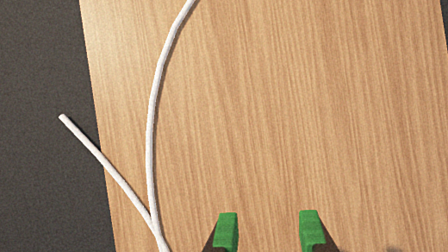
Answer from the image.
what in-plane offset gets the end effector aligned with the surface at <50, 106> in the wrist cam view
[centimeters]

left: 14.7 and up: 2.8

what in-plane offset gets the end effector aligned with the surface at <164, 136> in the wrist cam view
[centimeters]

left: 6.8 and up: 1.0

What is the remaining forward travel for the fingers to reach the surface at <164, 136>? [centimeters]

8.4

